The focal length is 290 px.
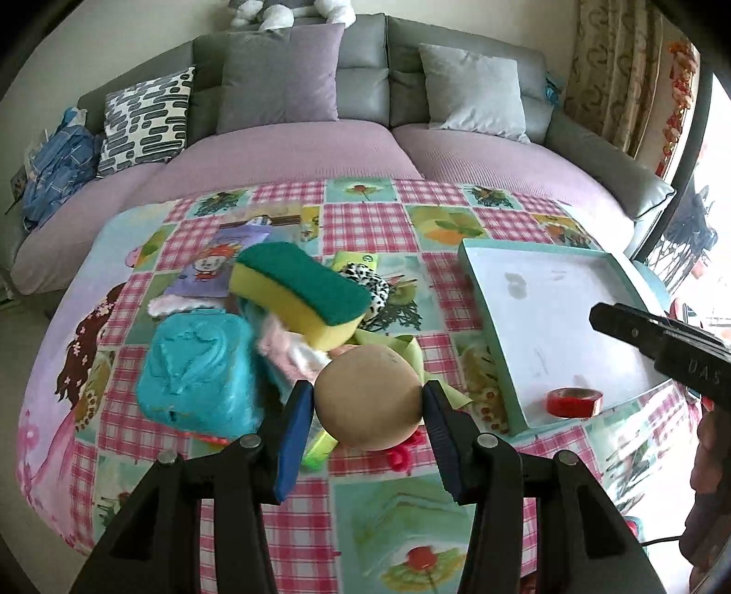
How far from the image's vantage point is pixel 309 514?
0.158 metres

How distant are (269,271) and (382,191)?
333 mm

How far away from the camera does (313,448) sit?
0.159 m

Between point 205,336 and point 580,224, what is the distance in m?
0.641

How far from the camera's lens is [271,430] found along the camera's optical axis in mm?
82

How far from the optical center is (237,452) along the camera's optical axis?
0.224 feet

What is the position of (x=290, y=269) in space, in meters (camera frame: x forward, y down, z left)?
(0.195, -0.019, 0.053)

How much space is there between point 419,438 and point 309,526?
107 mm

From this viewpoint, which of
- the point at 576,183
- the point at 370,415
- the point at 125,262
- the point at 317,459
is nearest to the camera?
the point at 370,415

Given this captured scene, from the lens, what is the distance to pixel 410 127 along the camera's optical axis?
86.5 cm

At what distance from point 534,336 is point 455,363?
0.341 ft

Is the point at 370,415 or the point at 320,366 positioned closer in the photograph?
the point at 370,415

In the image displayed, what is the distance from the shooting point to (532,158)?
0.702m

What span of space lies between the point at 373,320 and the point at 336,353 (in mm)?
98

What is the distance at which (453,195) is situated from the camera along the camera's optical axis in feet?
1.535

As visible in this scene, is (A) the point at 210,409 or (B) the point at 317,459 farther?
(B) the point at 317,459

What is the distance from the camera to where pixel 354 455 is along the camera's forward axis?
7.65 inches

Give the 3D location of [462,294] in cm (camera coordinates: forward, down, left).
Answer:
(30.8, -0.3, -11.0)

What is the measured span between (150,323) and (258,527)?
317 mm

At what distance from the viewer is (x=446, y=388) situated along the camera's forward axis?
22.5cm

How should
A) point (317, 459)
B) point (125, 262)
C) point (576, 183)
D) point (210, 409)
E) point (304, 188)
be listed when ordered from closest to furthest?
point (210, 409), point (317, 459), point (125, 262), point (304, 188), point (576, 183)

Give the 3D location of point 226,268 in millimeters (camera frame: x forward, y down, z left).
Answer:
(204, -24, 109)

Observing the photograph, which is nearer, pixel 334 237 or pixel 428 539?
pixel 428 539
